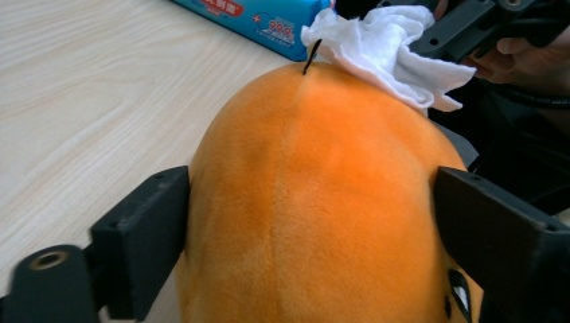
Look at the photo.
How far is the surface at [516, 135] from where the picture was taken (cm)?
Around 29.6 cm.
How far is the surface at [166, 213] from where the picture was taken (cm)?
Around 7.4 cm.
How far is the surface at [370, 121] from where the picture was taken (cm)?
Around 7.9 cm.
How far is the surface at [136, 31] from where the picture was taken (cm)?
Around 23.2 cm.
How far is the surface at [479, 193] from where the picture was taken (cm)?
Around 7.0 cm.
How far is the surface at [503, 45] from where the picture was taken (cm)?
Around 14.1 cm.
